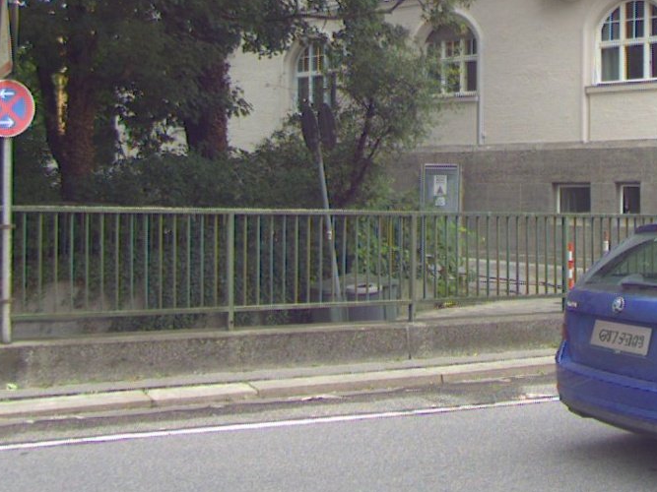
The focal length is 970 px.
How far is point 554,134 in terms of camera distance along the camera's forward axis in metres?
22.4

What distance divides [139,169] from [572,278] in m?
10.4

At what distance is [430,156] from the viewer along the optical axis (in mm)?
24585

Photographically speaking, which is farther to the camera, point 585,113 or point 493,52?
point 493,52

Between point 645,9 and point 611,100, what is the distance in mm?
2113

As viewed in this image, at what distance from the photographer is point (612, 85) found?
841 inches

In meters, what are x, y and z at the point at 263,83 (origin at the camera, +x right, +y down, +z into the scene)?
(-1.92, -4.68, 28.85)

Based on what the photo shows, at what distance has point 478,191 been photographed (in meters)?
23.8

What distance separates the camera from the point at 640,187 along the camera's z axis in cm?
2097

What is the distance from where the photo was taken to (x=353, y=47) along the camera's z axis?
14227 mm

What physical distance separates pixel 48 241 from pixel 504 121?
1277 cm

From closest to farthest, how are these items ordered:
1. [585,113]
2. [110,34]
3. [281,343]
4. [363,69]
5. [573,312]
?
1. [573,312]
2. [281,343]
3. [110,34]
4. [363,69]
5. [585,113]

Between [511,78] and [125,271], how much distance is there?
12309mm

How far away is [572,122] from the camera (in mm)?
22084

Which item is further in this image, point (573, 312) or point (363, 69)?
point (363, 69)

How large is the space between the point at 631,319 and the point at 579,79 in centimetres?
1799

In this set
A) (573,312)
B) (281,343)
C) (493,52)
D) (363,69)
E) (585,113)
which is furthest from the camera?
(493,52)

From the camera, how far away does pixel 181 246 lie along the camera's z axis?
1465 cm

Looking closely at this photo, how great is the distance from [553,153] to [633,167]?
2.05m

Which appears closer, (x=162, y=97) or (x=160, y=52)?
(x=160, y=52)

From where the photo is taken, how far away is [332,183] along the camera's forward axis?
18669 mm

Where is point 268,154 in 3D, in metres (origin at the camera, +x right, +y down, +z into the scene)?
(-1.07, -1.58, 17.44)

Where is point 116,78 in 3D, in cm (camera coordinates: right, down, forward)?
(-337, -261, 1561)
